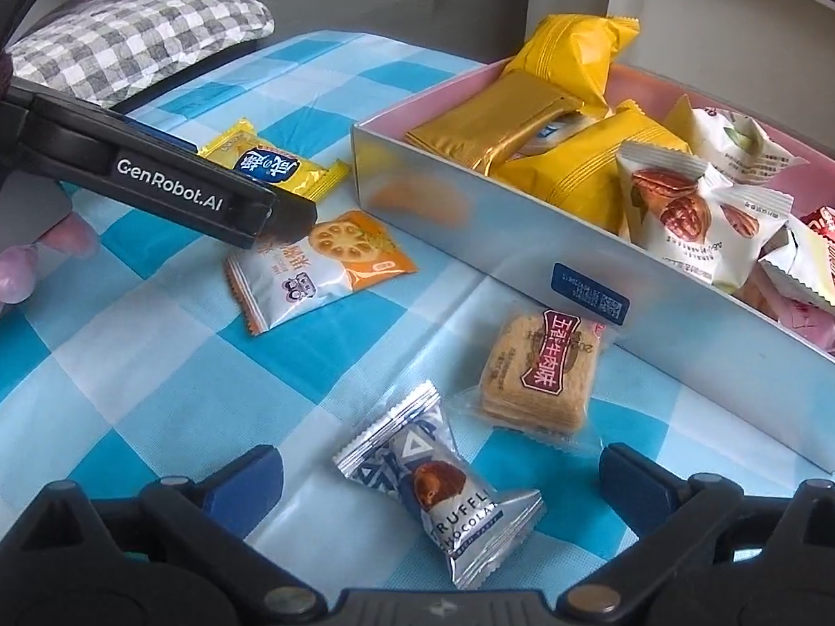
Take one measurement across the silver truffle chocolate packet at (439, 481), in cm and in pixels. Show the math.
True span ≈ 5.7 cm
Edge pixels: (377, 418), (509, 553)
Span in pixels = √((509 - 377)² + (553 - 418)²) = 189 px
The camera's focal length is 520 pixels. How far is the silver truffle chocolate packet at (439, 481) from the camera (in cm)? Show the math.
Distance = focal length · true span / span in pixels = 520 · 5.7 / 189 = 15.7 cm
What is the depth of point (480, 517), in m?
0.13
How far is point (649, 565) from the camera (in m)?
0.06
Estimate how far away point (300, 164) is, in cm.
23.2
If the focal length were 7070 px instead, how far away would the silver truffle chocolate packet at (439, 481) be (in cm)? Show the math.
Distance = focal length · true span / span in pixels = 7070 · 5.7 / 189 = 213.2 cm
